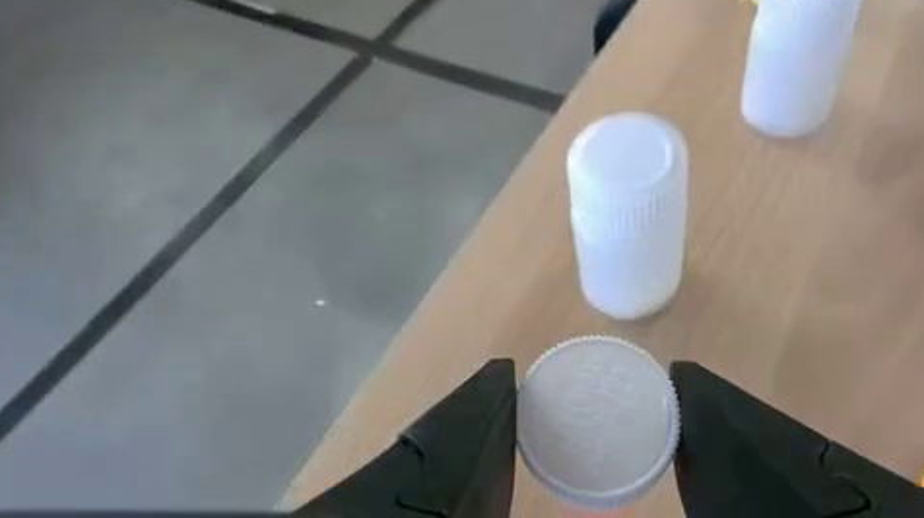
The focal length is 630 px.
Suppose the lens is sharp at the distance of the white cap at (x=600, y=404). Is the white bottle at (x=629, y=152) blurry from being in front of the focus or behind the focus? Behind the focus
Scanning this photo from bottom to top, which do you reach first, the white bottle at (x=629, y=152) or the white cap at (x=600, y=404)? The white cap
